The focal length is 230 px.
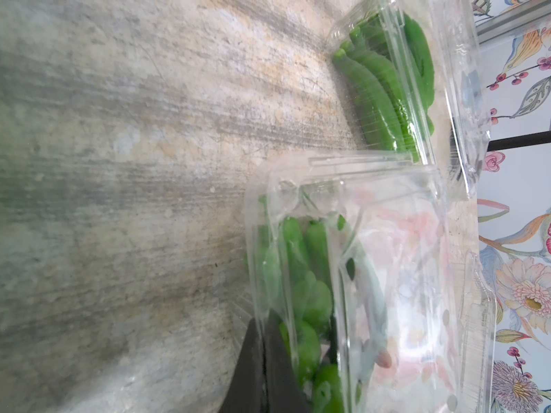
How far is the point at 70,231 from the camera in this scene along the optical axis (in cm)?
8.7

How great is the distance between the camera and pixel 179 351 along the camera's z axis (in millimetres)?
114

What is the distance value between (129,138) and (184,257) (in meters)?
0.058

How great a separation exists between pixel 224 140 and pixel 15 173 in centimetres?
8.6

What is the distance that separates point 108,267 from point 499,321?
743 mm

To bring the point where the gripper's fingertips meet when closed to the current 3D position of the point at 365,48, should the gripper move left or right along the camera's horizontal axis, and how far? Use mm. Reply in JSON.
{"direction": "right", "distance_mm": 73}

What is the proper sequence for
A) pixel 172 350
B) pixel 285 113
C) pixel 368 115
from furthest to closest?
pixel 368 115 > pixel 285 113 > pixel 172 350

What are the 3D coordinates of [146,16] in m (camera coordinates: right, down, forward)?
(-0.061, -0.084, 0.104)

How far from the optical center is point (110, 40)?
9.6 cm

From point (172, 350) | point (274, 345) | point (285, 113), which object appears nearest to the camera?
point (274, 345)

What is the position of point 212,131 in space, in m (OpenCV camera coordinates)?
(-0.035, -0.039, 0.125)

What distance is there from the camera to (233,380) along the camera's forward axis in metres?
0.064

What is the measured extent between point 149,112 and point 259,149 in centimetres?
6.3

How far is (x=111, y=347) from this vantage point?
9.6cm

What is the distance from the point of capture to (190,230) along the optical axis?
0.117m

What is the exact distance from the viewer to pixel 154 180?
4.19 inches

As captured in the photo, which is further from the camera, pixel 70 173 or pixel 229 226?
pixel 229 226

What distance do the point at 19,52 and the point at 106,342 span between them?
0.109 meters

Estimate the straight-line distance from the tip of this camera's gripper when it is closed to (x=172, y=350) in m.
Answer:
0.051

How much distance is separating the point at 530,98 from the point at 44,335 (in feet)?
2.499

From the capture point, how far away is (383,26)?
170mm

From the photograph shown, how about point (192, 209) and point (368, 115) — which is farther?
point (368, 115)

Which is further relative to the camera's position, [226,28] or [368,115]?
[368,115]

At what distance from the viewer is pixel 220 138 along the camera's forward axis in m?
0.128

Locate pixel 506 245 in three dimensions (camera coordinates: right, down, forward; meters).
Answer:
(0.492, 0.078, 0.521)

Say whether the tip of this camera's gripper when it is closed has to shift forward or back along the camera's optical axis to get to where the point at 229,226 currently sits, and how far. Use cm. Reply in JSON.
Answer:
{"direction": "forward", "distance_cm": 3.5}

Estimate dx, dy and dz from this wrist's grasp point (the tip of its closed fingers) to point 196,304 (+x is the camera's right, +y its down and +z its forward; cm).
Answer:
(-3.7, -0.1, 2.3)
